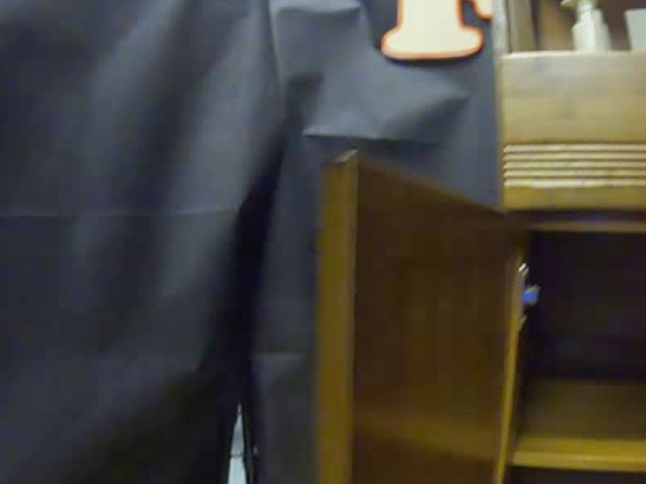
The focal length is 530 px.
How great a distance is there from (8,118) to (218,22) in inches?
17.80

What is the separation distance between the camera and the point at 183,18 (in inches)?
28.53

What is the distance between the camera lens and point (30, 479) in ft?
1.476

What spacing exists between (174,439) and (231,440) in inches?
5.32

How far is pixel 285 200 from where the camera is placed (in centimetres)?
82.7

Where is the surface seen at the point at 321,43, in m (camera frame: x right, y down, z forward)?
(-0.009, -0.389, 0.844)

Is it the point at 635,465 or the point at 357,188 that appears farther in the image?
the point at 635,465

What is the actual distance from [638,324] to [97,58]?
2.675 ft

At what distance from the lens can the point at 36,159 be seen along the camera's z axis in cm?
50.5

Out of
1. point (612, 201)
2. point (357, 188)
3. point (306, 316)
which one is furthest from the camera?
point (306, 316)

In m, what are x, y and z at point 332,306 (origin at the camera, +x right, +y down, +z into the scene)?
(0.003, 0.022, 0.154)

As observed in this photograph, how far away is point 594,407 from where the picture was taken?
0.496m

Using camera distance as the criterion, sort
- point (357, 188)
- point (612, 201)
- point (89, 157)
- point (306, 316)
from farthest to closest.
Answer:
1. point (306, 316)
2. point (89, 157)
3. point (612, 201)
4. point (357, 188)

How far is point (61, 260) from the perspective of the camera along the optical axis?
0.525m

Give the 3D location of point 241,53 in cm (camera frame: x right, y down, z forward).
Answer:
(-14.1, -35.8, 81.7)

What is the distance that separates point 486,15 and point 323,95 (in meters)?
0.325

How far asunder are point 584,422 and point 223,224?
0.554 meters

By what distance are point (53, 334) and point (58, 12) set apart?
1.402ft

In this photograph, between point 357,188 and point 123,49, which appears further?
point 123,49

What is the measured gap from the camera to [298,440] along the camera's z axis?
0.789m

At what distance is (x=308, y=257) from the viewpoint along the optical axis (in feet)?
2.633

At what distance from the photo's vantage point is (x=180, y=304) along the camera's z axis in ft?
2.229
